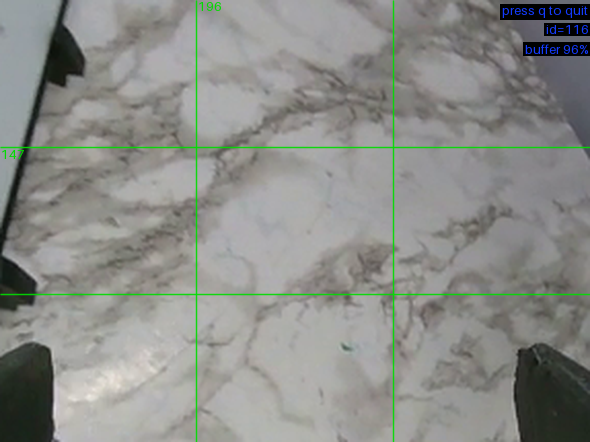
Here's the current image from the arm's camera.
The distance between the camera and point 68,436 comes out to 39 cm.
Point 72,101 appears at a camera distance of 47 cm.
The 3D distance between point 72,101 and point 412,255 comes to 25 cm.
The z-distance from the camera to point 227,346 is 46 cm.
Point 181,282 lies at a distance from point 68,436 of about 11 cm.
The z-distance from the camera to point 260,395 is 45 cm.
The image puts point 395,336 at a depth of 53 cm.
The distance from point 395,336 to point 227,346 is 13 cm.
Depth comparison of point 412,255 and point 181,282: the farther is point 412,255.
